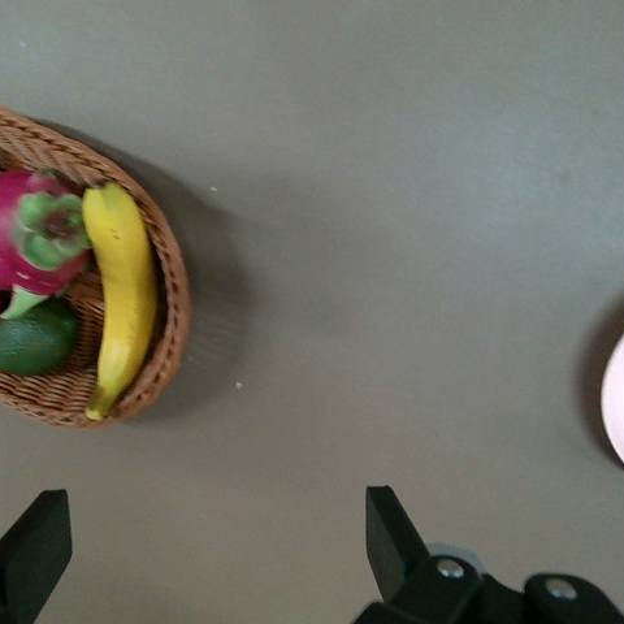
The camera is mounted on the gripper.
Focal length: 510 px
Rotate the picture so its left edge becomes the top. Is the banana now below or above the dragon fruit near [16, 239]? below
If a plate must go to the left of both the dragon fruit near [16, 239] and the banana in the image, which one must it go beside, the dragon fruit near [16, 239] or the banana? the dragon fruit
